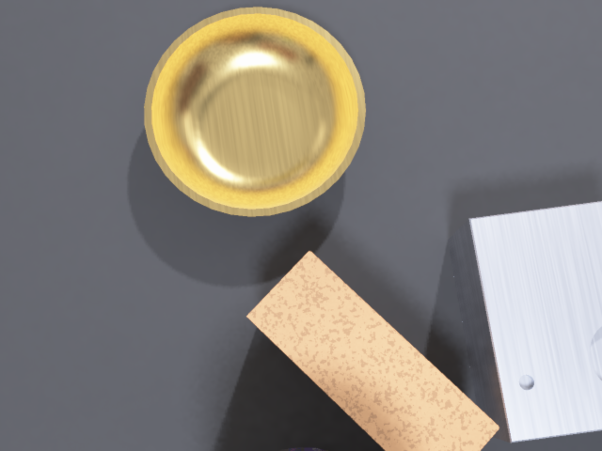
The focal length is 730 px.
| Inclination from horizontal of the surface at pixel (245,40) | 47 degrees |
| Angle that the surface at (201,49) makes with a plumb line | 34 degrees |
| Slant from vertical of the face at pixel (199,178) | 43 degrees |
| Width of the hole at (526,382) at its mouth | 0.5 centimeters |
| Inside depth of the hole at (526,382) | 0.3 centimeters |
